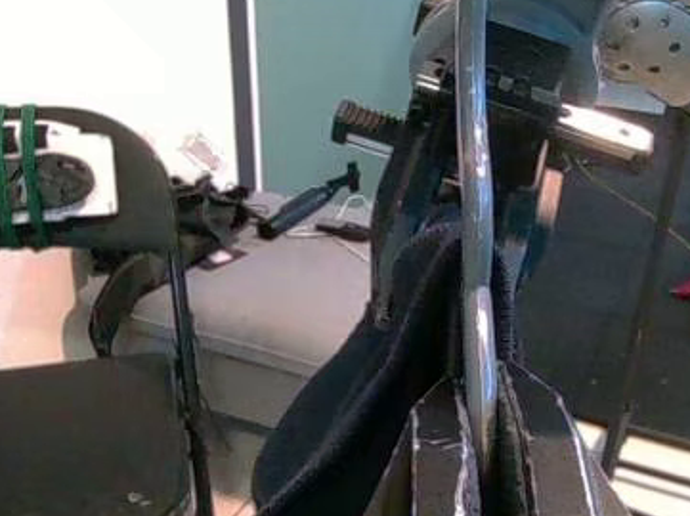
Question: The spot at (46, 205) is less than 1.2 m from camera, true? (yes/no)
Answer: Yes.

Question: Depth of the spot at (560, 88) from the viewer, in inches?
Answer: The camera is 8.2 in from the spot at (560, 88).

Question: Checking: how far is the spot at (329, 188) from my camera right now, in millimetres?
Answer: The camera is 1323 mm from the spot at (329, 188).

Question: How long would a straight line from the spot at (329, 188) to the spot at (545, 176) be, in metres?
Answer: Just about 1.122 m.

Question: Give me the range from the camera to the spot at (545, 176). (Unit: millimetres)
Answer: Roughly 208 mm from the viewpoint.

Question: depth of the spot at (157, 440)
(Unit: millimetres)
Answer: It's about 855 mm away.

